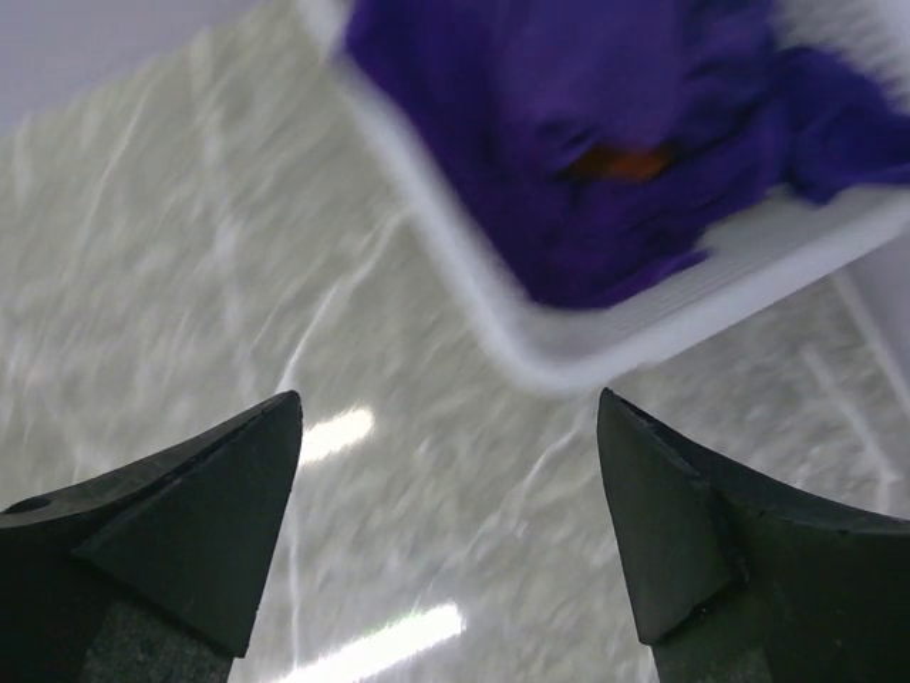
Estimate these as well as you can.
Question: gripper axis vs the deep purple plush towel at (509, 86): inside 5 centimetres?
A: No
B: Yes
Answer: B

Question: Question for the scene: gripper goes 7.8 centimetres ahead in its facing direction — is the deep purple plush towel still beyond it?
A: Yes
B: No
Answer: A

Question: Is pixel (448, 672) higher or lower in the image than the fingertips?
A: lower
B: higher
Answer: A

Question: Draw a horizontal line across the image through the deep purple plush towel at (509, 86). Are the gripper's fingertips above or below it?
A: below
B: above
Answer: A

